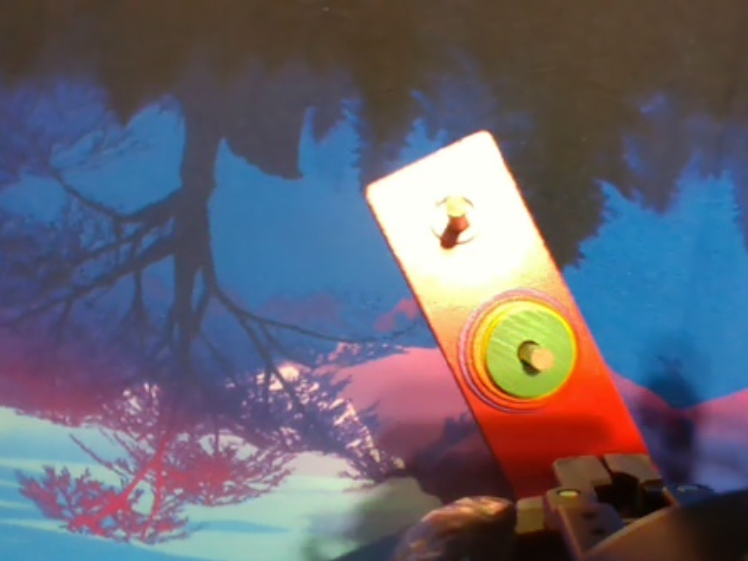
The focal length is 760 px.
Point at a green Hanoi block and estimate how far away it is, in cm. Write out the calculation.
Position in the image: (529, 335)
Edge pixels: (530, 302), (530, 397)
Apparent size = 397 − 302 = 95 px
Actual size ≈ 3.6 cm
Depth = focal length × actual size ÷ apparent size = 760 × 3.6 ÷ 95 = 28.8 cm
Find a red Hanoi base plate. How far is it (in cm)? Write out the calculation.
Position in the image: (484, 268)
Edge pixels: (441, 350), (566, 289)
Apparent size = √((566 − 441)² + (350 − 289)²) = 139 px
Actual size ≈ 5.9 cm
Depth = focal length × actual size ÷ apparent size = 760 × 5.9 ÷ 139 = 32.3 cm
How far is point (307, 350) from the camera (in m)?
0.324
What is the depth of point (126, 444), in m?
0.322
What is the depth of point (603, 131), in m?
0.329
